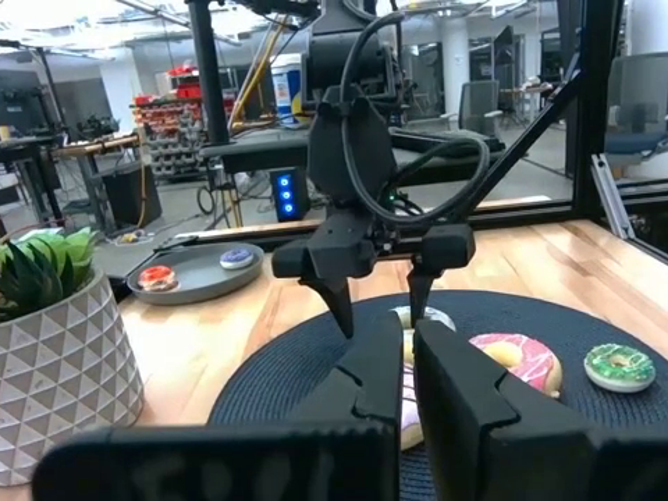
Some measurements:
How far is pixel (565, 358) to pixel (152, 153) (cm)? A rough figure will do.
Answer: 469 cm.
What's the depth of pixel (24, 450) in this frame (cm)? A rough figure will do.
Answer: 33 cm.
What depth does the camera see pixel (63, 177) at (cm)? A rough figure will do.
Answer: 402 cm.
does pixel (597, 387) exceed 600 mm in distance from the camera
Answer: No.
